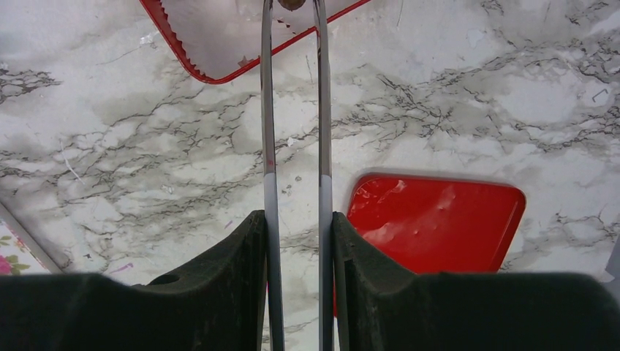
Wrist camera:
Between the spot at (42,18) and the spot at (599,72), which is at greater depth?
spot at (599,72)
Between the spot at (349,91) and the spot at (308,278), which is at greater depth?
spot at (308,278)
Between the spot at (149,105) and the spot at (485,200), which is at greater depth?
spot at (485,200)
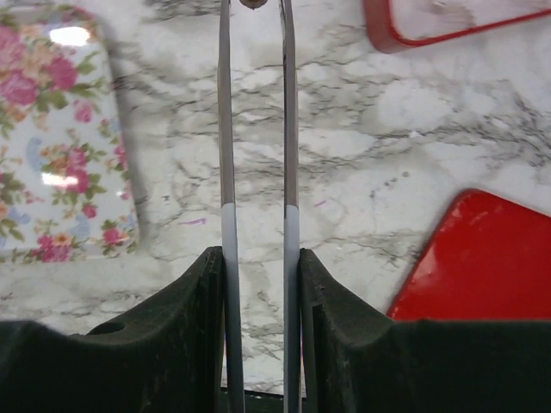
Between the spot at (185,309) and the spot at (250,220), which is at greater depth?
spot at (250,220)
